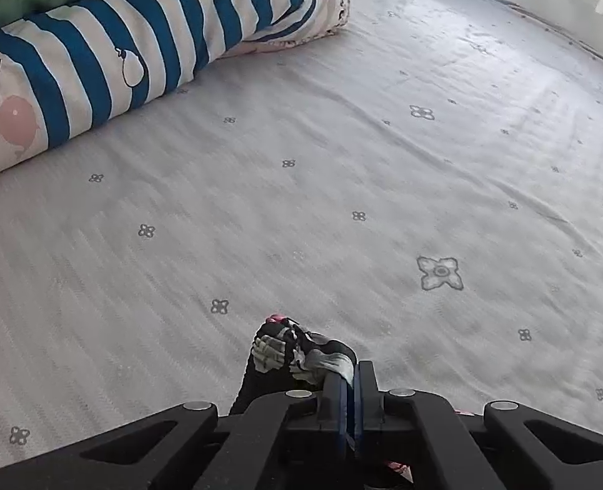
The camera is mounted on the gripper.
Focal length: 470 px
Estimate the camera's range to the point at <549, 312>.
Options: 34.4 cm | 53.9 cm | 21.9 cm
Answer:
34.4 cm
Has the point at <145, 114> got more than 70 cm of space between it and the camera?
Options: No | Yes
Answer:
No
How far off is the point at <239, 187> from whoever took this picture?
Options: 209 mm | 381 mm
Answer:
381 mm
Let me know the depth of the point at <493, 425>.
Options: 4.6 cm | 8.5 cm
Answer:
8.5 cm
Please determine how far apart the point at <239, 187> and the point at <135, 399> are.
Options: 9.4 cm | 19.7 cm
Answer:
19.7 cm
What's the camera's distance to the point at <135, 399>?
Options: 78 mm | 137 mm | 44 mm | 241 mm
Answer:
241 mm
